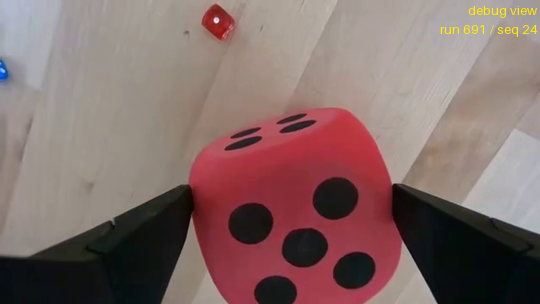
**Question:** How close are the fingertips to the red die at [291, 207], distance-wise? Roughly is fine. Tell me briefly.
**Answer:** 9 mm, roughly.

